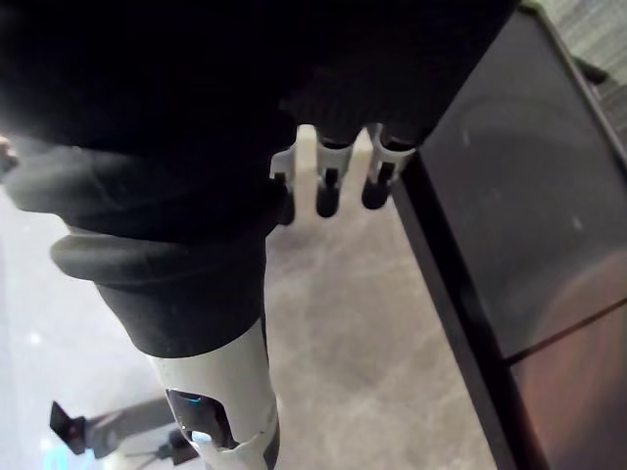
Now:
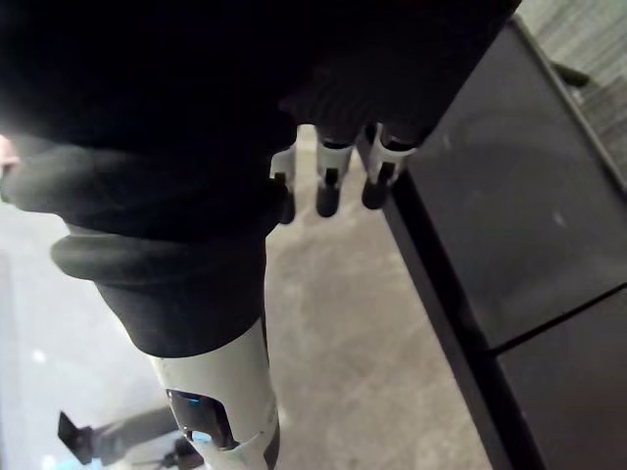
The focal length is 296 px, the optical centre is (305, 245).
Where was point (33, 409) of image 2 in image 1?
[25, 398]
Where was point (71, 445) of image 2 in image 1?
[64, 435]
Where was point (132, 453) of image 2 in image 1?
[126, 445]
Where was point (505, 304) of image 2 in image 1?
[519, 310]
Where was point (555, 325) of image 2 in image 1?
[570, 334]
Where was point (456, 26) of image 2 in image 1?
on the gripper
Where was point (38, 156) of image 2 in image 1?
on the gripper
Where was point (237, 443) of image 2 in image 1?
on the gripper
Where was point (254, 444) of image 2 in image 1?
on the gripper
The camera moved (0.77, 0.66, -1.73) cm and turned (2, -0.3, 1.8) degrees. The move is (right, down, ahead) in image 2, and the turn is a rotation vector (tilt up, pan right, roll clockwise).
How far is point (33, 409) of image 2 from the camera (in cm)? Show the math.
In image 1: (25, 398)
Lens distortion: small
Without the rotation = (25, 398) rotated by (-2, 0.3, -1.8) degrees = (28, 419)
Shift in y = 419 - 409 = 10 px
Pixels from centre = 419 - 245 = 174 px
Depth = (focal length * move down - pixels from centre * move ahead) / shift = (296 * 0.66 - 174 * (-1.73)) / 10 = (195.36 - (-301.02)) / 10 = 496.38 / 10 = 49.6 cm
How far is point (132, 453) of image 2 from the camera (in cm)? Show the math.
In image 1: (126, 445)
Lens distortion: small
Without the rotation = (126, 445) rotated by (-2, 0.3, -1.8) degrees = (130, 465)
Shift in y = 465 - 453 = 12 px
Pixels from centre = 465 - 245 = 220 px
Depth = (focal length * move down - pixels from centre * move ahead) / shift = (296 * 0.66 - 220 * (-1.73)) / 12 = (195.36 - (-380.6)) / 12 = 575.96 / 12 = 48.0 cm
